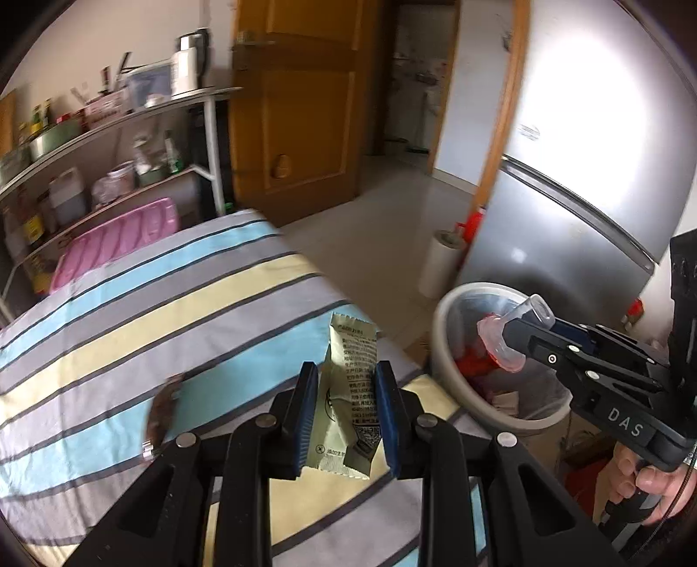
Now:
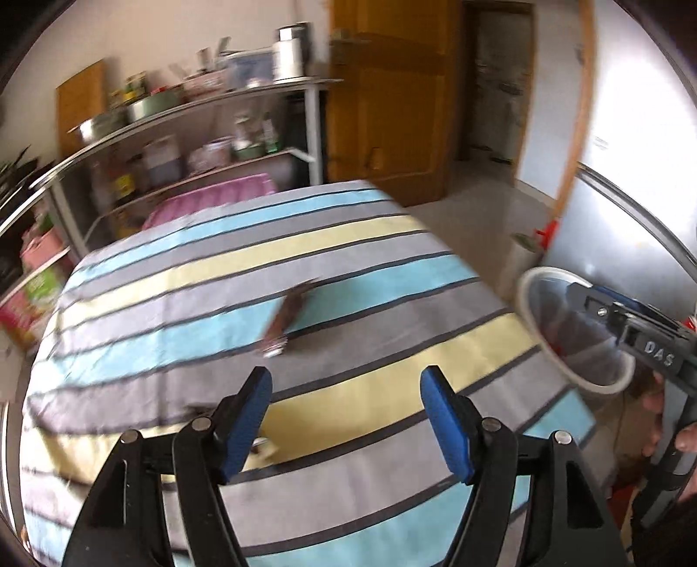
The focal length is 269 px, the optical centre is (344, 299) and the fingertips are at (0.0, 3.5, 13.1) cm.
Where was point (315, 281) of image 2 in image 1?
[188, 370]
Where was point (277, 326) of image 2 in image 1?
[152, 437]
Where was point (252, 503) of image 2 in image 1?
out of view
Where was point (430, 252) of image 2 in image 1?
[318, 306]
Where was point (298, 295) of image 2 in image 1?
[169, 393]
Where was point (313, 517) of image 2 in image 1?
out of view
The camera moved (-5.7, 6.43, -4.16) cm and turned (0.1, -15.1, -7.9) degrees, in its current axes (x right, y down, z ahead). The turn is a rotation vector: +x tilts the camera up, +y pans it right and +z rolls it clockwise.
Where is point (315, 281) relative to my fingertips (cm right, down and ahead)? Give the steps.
In image 1: (188, 370)
Lens distortion: too large to triangulate
Depth by eye ≈ 26.7 cm
Right of the camera = (x - centre x) · depth / focal length = (315 - 344) · 26.7 / 269 = -2.9 cm
Down from the camera = (y - centre y) · depth / focal length = (281 - 299) · 26.7 / 269 = -1.8 cm
Offset = (right, down, depth) - fingertips = (-2.9, -1.8, 26.7) - (0.0, 3.5, 13.1) = (-2.9, -5.3, 13.6) cm
Would closing now pinch that exact spot? no
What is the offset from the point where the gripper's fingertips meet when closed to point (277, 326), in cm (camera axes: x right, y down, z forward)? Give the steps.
In image 1: (152, 437)
Lens distortion: too large to triangulate
Depth by eye ≈ 20.5 cm
Right of the camera = (x - centre x) · depth / focal length = (277 - 344) · 20.5 / 269 = -5.1 cm
Down from the camera = (y - centre y) · depth / focal length = (326 - 299) · 20.5 / 269 = 2.1 cm
Offset = (right, down, depth) - fingertips = (-5.1, 2.1, 20.5) - (0.0, 3.5, 13.1) = (-5.1, -1.4, 7.4) cm
Would closing now pinch that exact spot? no
